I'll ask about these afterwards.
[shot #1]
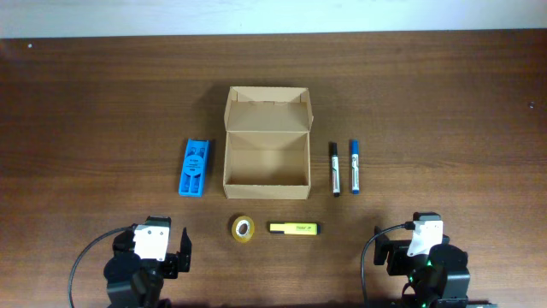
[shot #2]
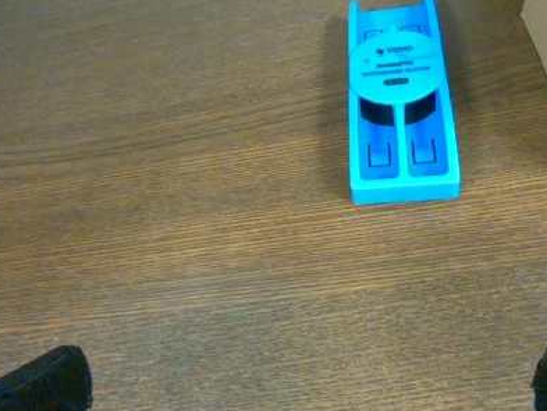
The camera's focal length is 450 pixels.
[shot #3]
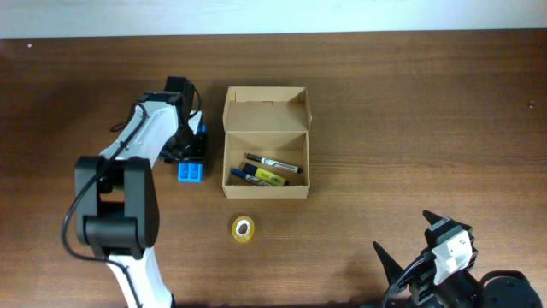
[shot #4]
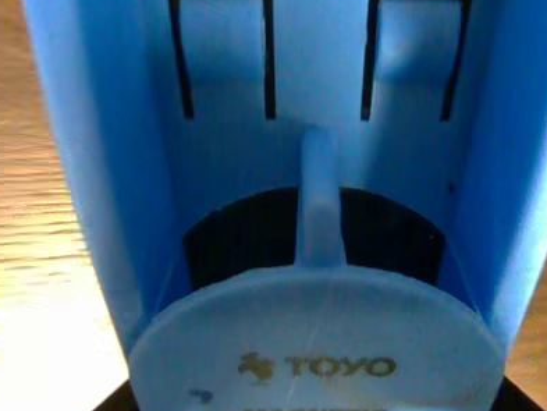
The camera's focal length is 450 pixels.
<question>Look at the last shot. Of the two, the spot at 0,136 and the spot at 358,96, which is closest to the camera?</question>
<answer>the spot at 358,96</answer>
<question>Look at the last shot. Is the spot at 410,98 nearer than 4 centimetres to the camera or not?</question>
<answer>no</answer>
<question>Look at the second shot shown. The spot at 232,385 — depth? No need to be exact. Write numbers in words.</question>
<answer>twenty centimetres</answer>
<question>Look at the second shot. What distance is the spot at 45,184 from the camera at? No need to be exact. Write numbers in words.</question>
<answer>twenty-nine centimetres</answer>
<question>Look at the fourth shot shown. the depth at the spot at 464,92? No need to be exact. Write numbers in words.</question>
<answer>six centimetres</answer>
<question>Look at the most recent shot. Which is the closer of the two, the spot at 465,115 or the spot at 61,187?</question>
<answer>the spot at 465,115</answer>
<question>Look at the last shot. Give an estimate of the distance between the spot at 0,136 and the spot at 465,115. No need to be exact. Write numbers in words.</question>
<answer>nine centimetres</answer>
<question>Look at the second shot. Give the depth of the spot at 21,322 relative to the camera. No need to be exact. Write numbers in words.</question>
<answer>twenty-five centimetres</answer>
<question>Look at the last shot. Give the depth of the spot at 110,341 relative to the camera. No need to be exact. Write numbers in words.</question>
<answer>twelve centimetres</answer>
